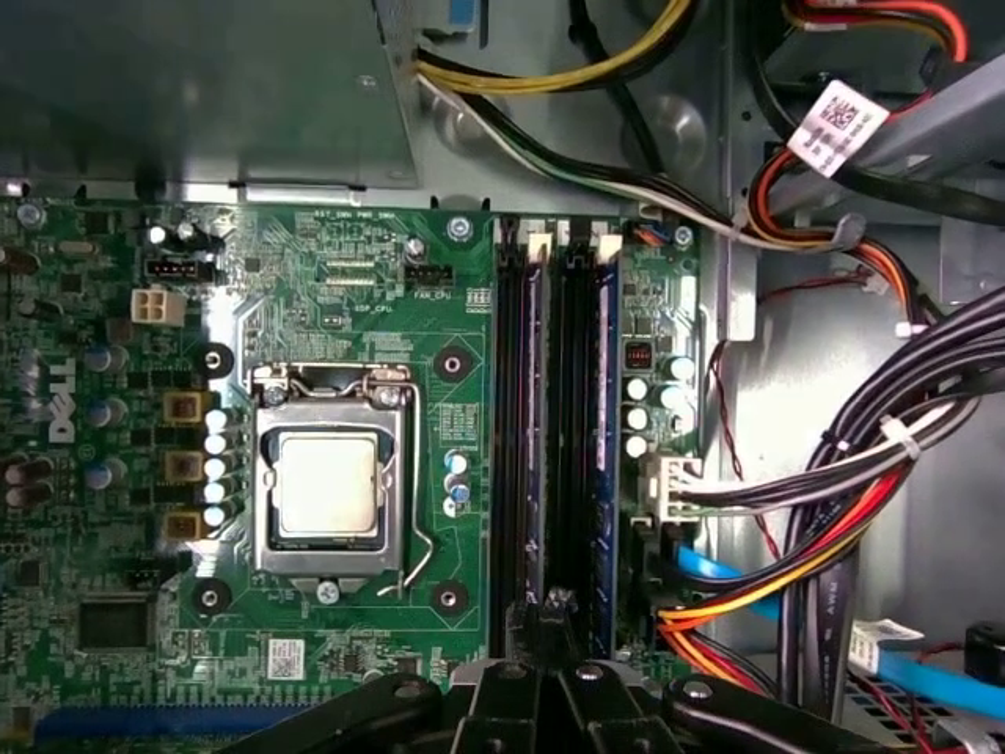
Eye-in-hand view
Query: need width of the square silver processor
Measure in inches.
Result: 1.2 inches.
Query: If I'm looking through this camera, how far away is the green motherboard (inches)?
Result: 7.6 inches.
